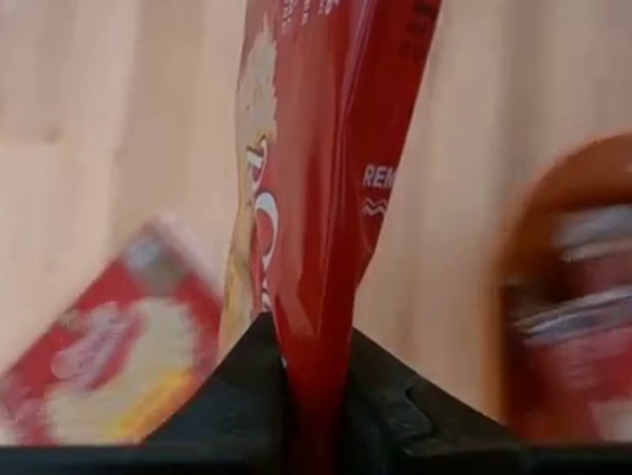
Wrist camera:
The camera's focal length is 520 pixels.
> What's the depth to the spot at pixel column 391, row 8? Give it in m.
0.07 meters
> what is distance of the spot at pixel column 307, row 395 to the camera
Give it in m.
0.08 meters
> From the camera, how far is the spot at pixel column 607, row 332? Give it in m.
0.23 meters
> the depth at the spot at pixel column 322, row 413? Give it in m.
0.08 meters
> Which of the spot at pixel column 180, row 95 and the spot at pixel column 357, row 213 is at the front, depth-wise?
the spot at pixel column 357, row 213
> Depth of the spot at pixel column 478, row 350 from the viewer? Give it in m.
0.31 meters
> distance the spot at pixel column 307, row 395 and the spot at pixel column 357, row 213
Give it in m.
0.03 meters
